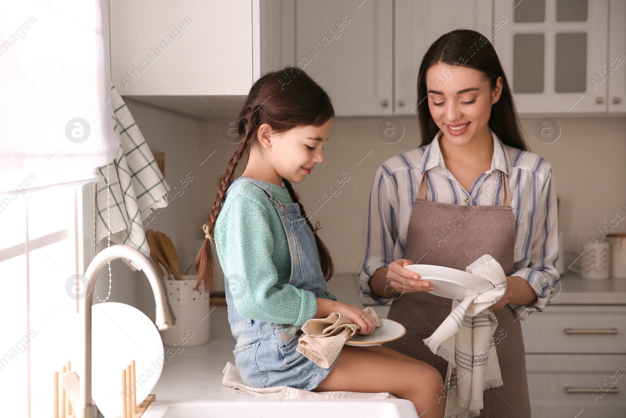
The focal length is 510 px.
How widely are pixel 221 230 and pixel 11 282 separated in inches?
12.7

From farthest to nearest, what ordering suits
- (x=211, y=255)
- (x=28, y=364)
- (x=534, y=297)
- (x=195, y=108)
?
(x=195, y=108), (x=534, y=297), (x=211, y=255), (x=28, y=364)

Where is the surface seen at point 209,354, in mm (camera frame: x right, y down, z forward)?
(-260, 366, 1287)

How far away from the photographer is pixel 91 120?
0.89m

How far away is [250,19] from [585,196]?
6.26 ft

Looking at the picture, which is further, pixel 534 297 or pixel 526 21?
pixel 526 21

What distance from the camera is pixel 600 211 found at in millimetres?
2400

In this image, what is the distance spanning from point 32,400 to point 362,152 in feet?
5.97

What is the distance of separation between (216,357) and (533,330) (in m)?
1.36

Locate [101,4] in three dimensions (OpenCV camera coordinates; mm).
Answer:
(-390, -376, 941)

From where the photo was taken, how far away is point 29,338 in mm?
790

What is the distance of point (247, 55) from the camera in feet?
3.98

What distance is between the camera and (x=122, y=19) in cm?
121

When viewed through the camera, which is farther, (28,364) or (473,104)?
(473,104)

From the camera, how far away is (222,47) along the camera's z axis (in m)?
1.21

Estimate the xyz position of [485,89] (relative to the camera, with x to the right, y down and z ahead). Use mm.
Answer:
(396, -274, 1174)

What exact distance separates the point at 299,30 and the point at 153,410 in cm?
167

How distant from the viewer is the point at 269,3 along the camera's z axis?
1480 millimetres

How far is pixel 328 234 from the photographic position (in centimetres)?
242

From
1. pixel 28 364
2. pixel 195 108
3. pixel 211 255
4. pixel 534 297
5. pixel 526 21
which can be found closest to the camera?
pixel 28 364

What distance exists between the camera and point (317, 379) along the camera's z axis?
885mm

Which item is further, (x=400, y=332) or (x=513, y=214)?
(x=513, y=214)

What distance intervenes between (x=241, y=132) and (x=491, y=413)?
2.79ft
